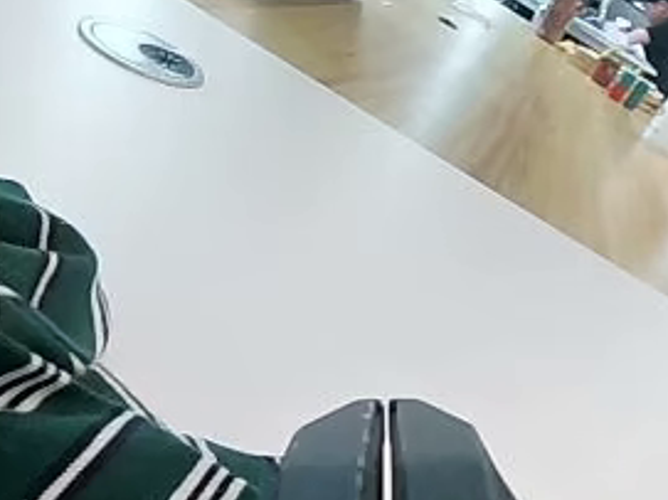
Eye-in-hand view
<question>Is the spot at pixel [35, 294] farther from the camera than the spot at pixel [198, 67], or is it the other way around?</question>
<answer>The farther one is the spot at pixel [198, 67].</answer>
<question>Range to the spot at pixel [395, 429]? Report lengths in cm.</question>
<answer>That's 8.3 cm.</answer>
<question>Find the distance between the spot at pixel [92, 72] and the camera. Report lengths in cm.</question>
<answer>35.2 cm.</answer>
